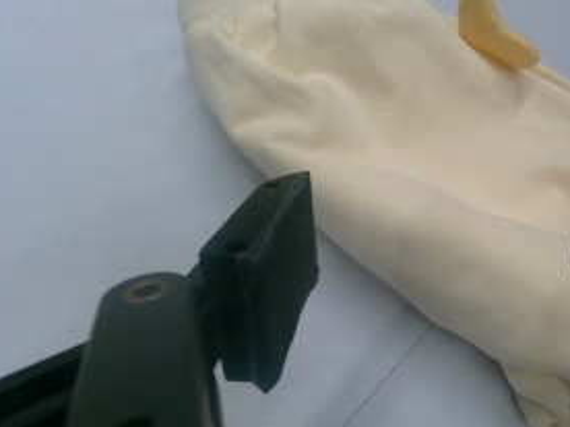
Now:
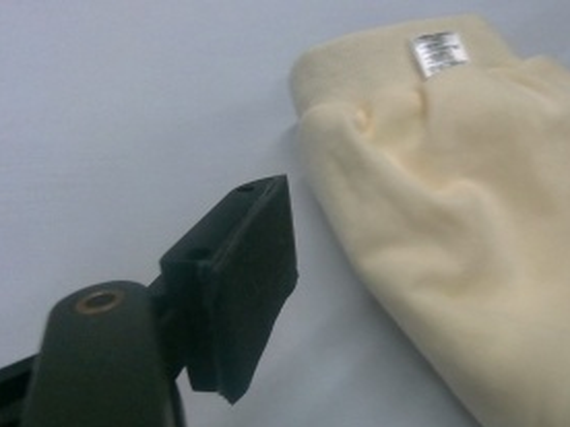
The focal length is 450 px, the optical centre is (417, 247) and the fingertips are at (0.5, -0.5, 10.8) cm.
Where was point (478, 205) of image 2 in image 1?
[330, 90]
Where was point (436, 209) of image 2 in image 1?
[295, 91]
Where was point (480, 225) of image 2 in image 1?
[333, 104]
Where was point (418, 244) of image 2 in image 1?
[279, 115]
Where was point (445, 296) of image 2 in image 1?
[300, 148]
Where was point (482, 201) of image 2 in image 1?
[333, 87]
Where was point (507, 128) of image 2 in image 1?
[344, 28]
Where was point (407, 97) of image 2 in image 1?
[264, 11]
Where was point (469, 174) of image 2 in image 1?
[321, 68]
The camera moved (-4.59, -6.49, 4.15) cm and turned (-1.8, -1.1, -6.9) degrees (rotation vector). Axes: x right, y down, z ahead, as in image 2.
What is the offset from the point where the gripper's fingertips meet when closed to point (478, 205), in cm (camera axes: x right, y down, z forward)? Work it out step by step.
Same point in image 1: (330, 90)
Lens distortion: small
With the camera's turn undone = (330, 90) rotated by (1.8, 1.1, 6.9) degrees = (358, 66)
Shift in y = 66 - 205 = -139 px
Pixels from centre = 66 - 247 = -181 px
Depth = (focal length * move down - pixels from centre * move ahead) / shift = (450 * (-6.49) - (-181) * 4.15) / (-139) = (-2920.5 - (-751.15)) / (-139) = -2169.35 / (-139) = 15.6 cm
Right of the camera = (x - centre x) * depth / focal length = (478 - 417) * 15.6 / 450 = 2.1 cm
Down from the camera = (y - centre y) * depth / focal length = (205 - 247) * 15.6 / 450 = -1.5 cm
From the fingertips = (right, down, depth) - fingertips = (2.1, -1.5, 15.6) - (0.5, -0.5, 10.8) = (1.6, -1.0, 4.8) cm
Would closing now pinch that exact spot? no
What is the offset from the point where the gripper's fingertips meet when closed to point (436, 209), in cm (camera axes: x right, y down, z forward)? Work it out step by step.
Same point in image 1: (295, 91)
Lens distortion: small
With the camera's turn undone = (295, 91) rotated by (1.8, 1.1, 6.9) degrees = (323, 63)
Shift in y = 63 - 209 = -146 px
Pixels from centre = 63 - 247 = -184 px
Depth = (focal length * move down - pixels from centre * move ahead) / shift = (450 * (-6.49) - (-184) * 4.15) / (-146) = (-2920.5 - (-763.6)) / (-146) = -2156.9 / (-146) = 14.8 cm
Right of the camera = (x - centre x) * depth / focal length = (436 - 417) * 14.8 / 450 = 0.6 cm
Down from the camera = (y - centre y) * depth / focal length = (209 - 247) * 14.8 / 450 = -1.2 cm
From the fingertips = (right, down, depth) - fingertips = (0.6, -1.2, 14.8) - (0.5, -0.5, 10.8) = (0.1, -0.7, 4.0) cm
Would closing now pinch that exact spot? no
